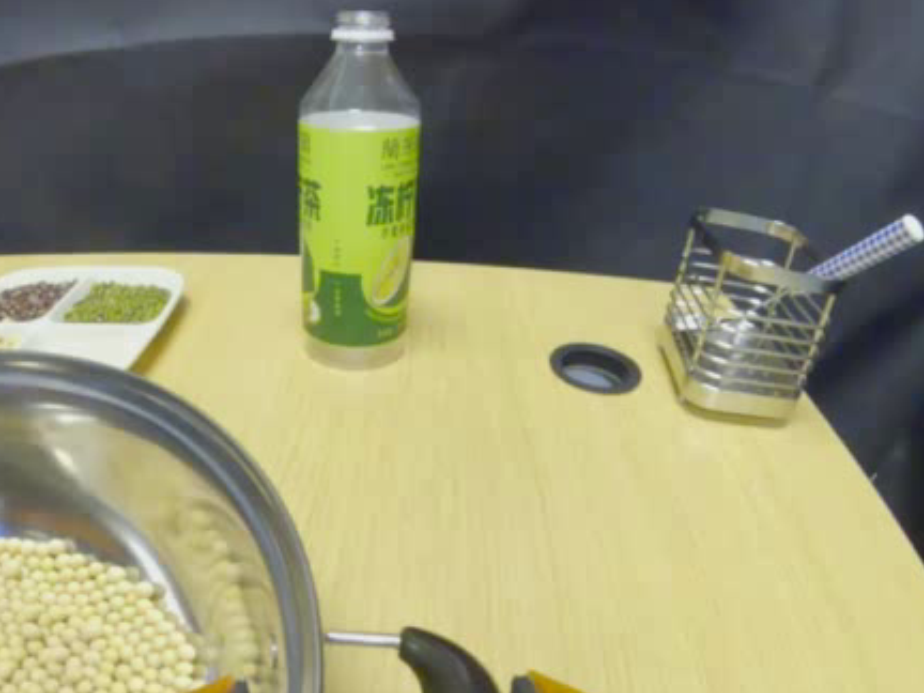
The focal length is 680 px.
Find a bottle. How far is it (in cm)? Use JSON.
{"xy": [358, 197], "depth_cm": 32.6}
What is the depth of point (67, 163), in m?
0.571
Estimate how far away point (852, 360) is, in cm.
65.7
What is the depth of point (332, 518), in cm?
28.6
